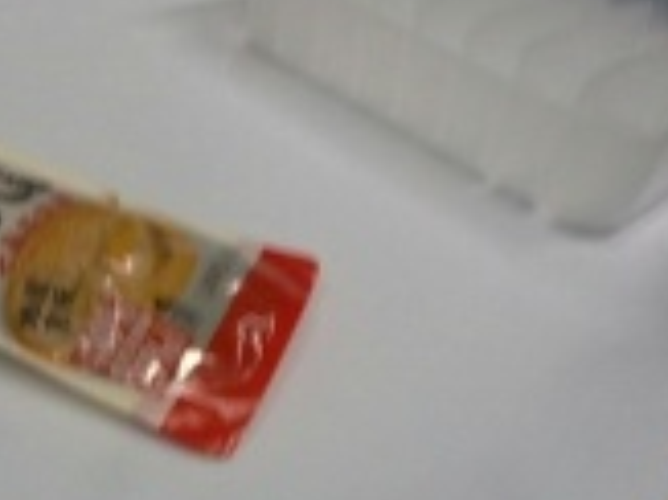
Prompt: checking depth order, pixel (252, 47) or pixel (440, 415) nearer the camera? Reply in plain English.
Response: Comparing how far pixel (252, 47) and pixel (440, 415) are from the camera, the nearer is pixel (440, 415).

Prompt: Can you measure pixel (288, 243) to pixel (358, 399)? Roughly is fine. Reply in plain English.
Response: A straight line from pixel (288, 243) to pixel (358, 399) would be 8 centimeters long.

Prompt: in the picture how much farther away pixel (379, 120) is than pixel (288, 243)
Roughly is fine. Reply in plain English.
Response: From the camera, pixel (379, 120) is more distant than pixel (288, 243) by 9 centimeters.

